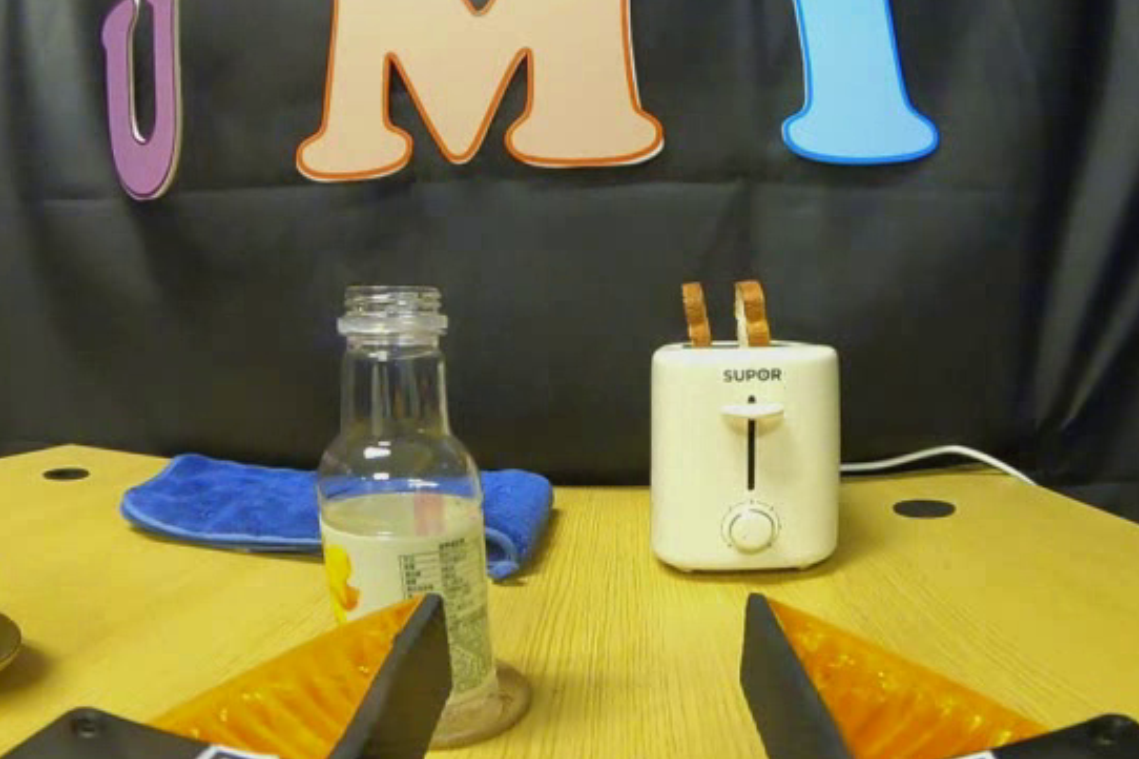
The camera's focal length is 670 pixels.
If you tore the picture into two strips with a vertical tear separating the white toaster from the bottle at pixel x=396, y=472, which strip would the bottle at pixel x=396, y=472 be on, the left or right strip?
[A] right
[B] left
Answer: [B]
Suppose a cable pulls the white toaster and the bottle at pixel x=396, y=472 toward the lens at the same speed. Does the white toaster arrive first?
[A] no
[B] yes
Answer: [A]
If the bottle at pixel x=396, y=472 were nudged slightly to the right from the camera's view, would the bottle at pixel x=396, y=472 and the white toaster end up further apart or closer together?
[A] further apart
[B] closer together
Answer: [B]
